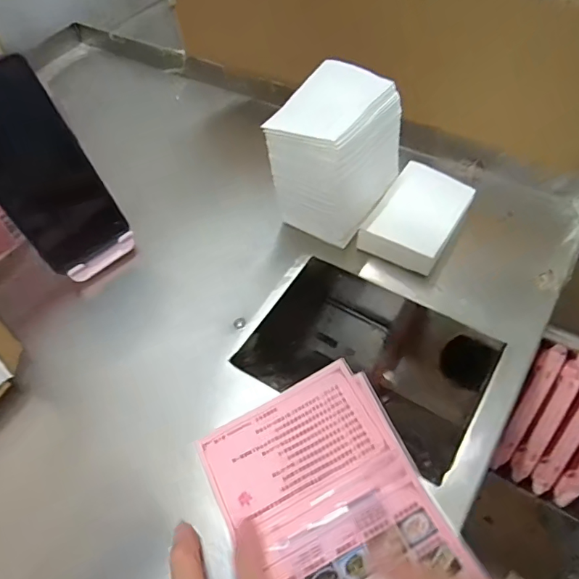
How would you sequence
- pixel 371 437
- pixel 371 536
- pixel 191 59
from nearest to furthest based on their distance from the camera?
pixel 371 536, pixel 371 437, pixel 191 59

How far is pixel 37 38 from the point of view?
629 millimetres

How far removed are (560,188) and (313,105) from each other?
24.3 centimetres

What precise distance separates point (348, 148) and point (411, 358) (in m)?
0.25

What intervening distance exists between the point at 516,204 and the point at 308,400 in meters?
0.29

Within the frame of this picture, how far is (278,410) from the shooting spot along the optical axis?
0.34 m

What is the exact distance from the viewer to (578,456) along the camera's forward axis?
0.37 meters

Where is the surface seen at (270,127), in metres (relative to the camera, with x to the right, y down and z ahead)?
(-0.015, -0.126, 0.364)

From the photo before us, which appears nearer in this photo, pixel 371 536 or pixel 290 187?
pixel 371 536

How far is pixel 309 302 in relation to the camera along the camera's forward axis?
0.54 metres

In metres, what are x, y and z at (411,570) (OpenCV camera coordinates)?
(0.060, 0.138, 0.229)

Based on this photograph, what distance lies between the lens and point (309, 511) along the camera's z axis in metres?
0.30

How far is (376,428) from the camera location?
0.32 m

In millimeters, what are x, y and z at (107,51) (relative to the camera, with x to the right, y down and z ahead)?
(-264, -345, 677)

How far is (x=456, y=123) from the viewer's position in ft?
1.48

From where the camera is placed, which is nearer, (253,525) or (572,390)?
(253,525)

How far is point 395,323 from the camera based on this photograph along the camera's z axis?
473mm

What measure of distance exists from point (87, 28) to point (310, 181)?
0.51m

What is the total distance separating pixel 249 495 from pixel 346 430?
3.03 inches

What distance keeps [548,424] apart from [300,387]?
21.1cm

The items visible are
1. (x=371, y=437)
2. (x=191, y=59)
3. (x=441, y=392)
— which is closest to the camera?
(x=371, y=437)

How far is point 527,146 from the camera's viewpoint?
1.394 feet

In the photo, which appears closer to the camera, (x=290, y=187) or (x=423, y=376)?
(x=290, y=187)
